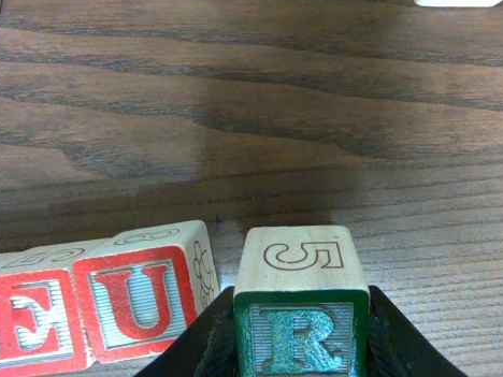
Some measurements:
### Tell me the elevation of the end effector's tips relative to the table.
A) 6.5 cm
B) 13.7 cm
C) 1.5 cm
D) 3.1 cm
D

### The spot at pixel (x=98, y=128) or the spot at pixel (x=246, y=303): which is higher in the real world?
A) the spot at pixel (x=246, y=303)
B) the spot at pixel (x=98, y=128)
A

